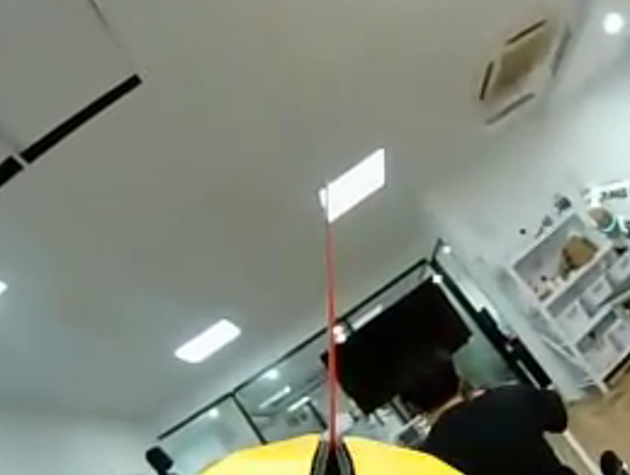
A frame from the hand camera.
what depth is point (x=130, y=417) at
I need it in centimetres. 537.0 cm
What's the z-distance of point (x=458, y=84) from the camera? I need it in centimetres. 359.0 cm
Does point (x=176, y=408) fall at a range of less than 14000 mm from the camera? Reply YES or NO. YES
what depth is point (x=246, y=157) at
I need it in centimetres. 284.8 cm
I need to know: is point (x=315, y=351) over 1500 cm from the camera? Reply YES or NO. NO
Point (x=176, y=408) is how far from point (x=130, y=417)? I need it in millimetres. 744 mm
